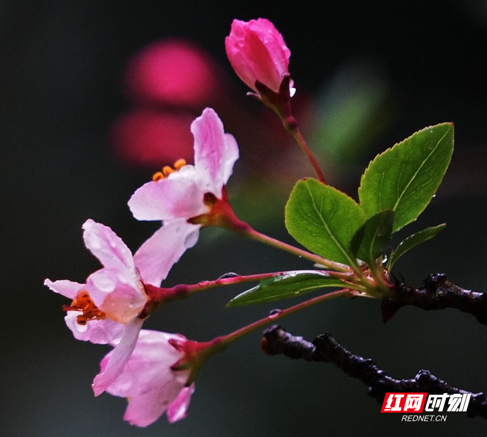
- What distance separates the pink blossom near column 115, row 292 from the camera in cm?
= 16.1
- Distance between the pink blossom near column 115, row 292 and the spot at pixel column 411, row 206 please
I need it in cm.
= 5.9
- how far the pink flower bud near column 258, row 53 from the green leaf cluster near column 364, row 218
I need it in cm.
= 4.1
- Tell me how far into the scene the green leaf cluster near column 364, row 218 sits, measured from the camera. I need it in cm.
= 16.6
